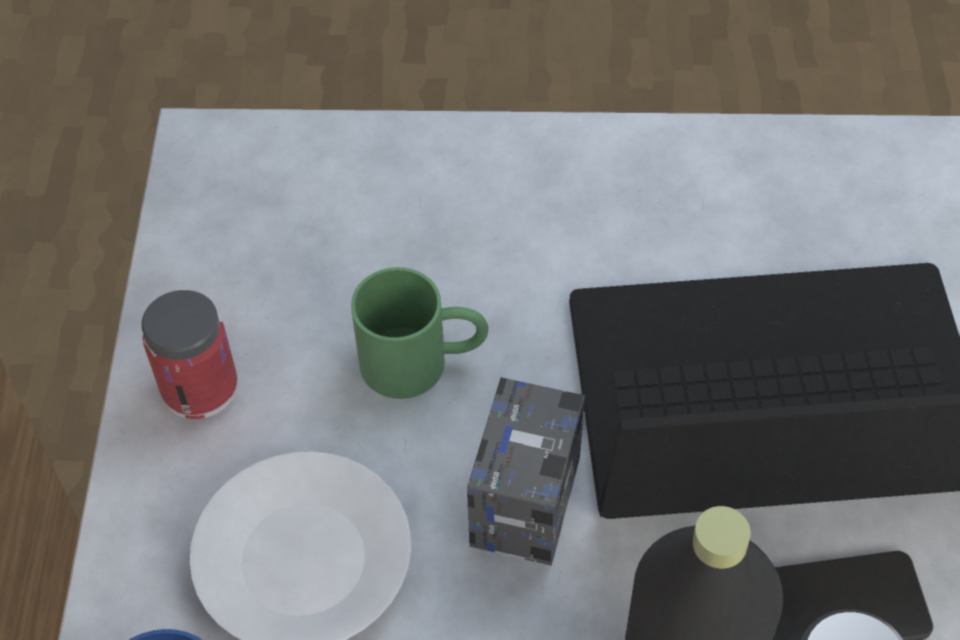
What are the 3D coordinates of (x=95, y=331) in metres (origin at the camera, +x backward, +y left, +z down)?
(-2.468, 0.609, 0.018)

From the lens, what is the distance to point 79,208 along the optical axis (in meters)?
2.611

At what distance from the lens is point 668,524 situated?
47.32 inches

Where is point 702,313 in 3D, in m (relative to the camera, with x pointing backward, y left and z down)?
(-1.300, -0.186, -0.005)

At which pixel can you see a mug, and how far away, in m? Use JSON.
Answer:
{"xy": [402, 315], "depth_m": 1.291}

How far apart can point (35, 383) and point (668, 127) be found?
1.333 m

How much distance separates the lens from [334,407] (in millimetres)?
1267

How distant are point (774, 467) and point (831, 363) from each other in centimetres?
18.1

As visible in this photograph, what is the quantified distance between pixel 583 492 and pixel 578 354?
0.123 metres

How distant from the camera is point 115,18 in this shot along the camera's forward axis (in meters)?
2.867

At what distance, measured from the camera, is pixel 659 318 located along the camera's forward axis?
1.298m

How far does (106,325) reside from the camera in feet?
8.117

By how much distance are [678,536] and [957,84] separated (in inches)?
80.64

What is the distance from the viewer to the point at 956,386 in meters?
1.256

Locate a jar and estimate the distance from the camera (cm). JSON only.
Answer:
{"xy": [189, 354], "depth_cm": 118.6}

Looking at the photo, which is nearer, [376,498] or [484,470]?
[484,470]

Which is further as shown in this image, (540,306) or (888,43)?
(888,43)

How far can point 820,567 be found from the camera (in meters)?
1.170
